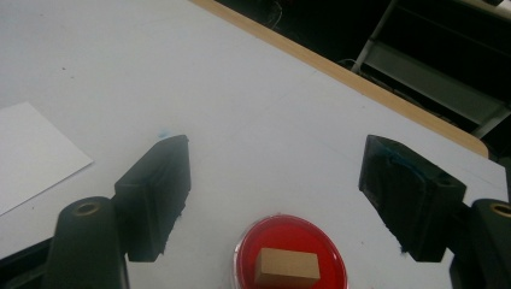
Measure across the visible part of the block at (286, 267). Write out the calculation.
Actual size ≈ 3.7 cm
Endpoints: (256, 266), (319, 270)
Size in the image = √((319 - 256)² + (270 - 266)²) = 63 px
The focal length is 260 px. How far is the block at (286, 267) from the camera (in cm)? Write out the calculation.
Distance from the camera = focal length × actual size / size in the image = 260 × 3.7 / 63 = 15.3 cm
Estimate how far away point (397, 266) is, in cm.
21.0
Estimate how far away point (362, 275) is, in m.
0.20
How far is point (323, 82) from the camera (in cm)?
38.9
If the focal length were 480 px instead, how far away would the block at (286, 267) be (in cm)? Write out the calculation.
Distance from the camera = focal length × actual size / size in the image = 480 × 3.7 / 63 = 28.2 cm
